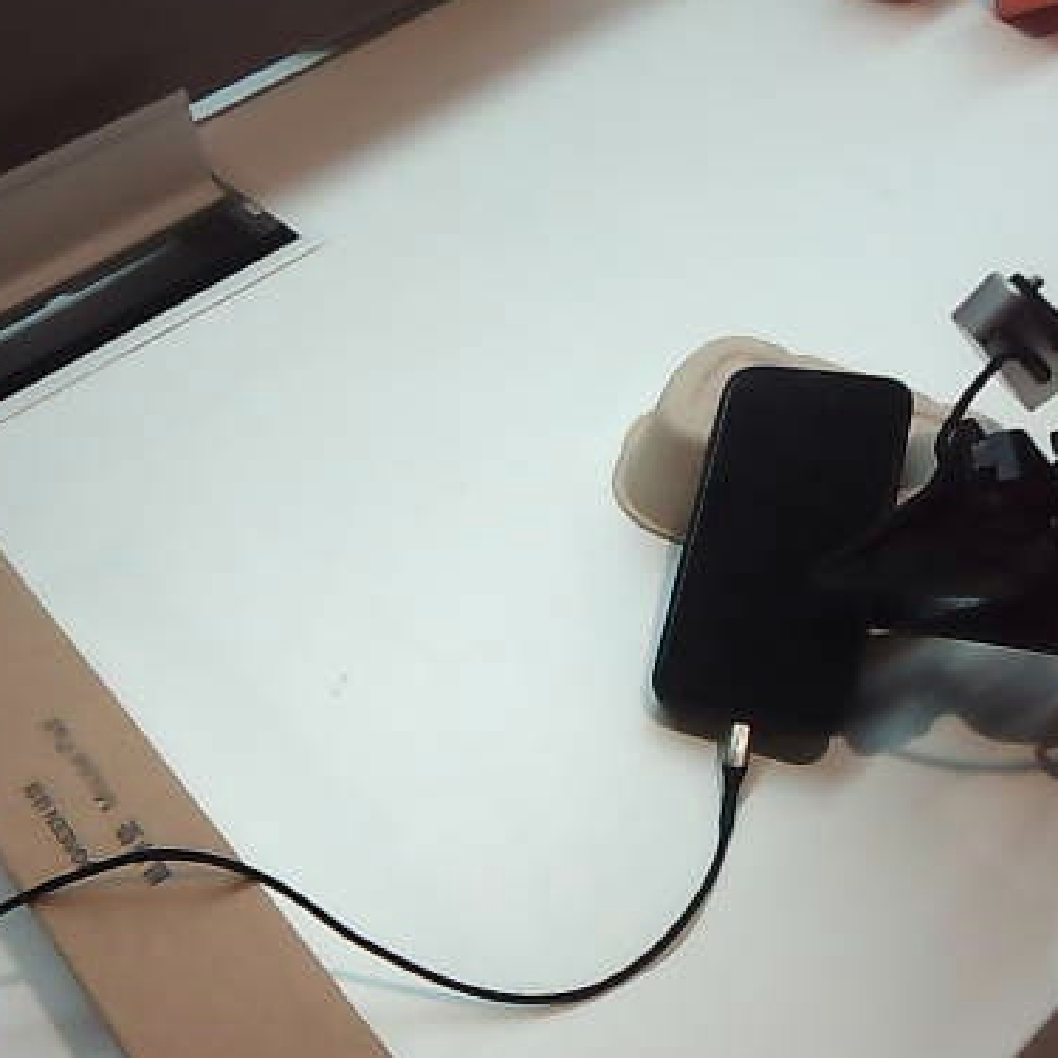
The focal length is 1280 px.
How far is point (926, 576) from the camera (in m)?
0.484
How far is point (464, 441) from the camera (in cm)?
66.2
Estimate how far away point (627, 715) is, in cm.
55.7
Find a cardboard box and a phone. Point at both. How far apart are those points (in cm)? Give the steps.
Cardboard box: at (224, 1008), depth ≈ 41.6 cm
Phone: at (763, 647), depth ≈ 53.5 cm
Difference in the image plane ≈ 23.6 cm
Depth difference = 53.5 - 41.6 = 11.9 cm
Total distance = sqrt(difference in the image plane^2 + depth difference^2) = sqrt(23.6^2 + 11.9^2) = 26.4 cm
